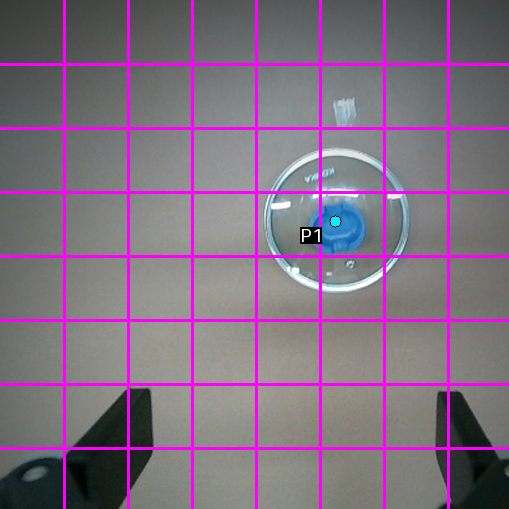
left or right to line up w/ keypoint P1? Right.
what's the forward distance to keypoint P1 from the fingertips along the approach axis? 38.3 centimeters.
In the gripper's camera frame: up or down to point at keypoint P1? Up.
